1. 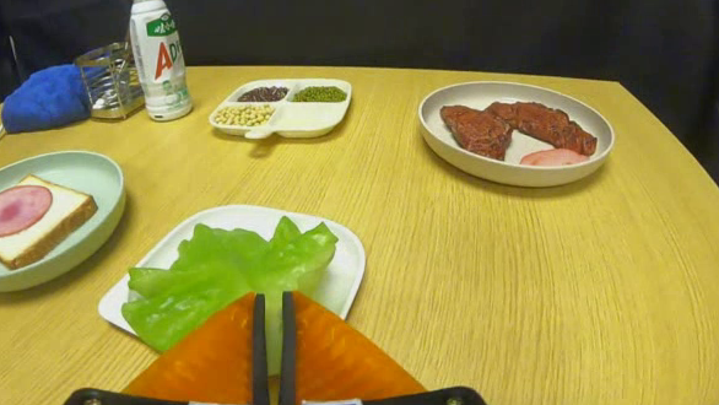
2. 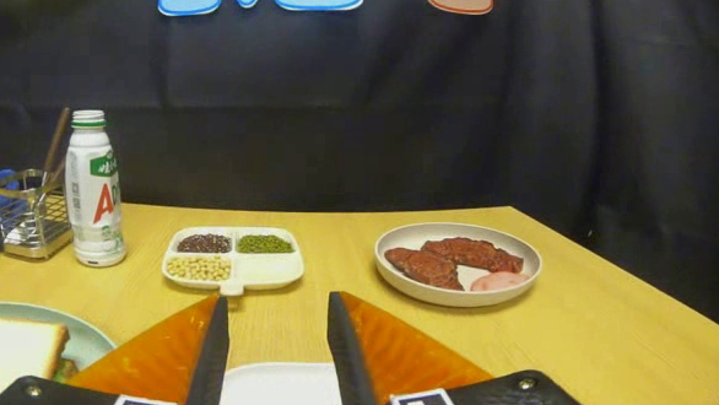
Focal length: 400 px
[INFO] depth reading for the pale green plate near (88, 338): 24.5 cm.
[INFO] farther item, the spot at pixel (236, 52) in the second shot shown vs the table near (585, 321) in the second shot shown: The spot at pixel (236, 52) in the second shot shown.
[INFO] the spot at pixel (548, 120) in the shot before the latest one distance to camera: 39.6 cm.
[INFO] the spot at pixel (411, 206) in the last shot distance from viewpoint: 76.5 cm.
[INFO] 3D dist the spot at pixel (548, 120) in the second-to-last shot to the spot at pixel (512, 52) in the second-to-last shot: 27.5 cm.
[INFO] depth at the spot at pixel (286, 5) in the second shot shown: 58.0 cm.
